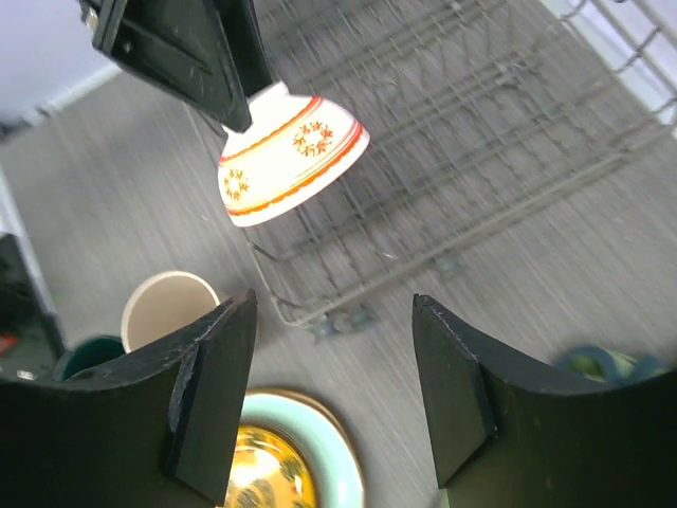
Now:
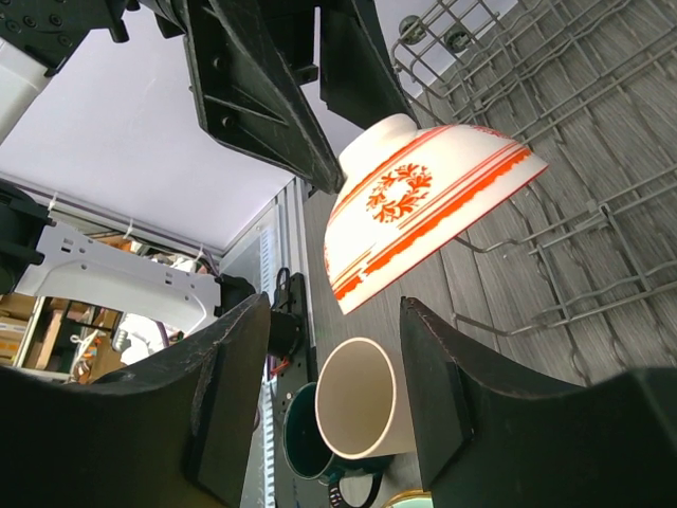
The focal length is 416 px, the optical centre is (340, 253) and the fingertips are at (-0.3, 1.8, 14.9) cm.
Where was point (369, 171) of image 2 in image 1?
[285, 122]
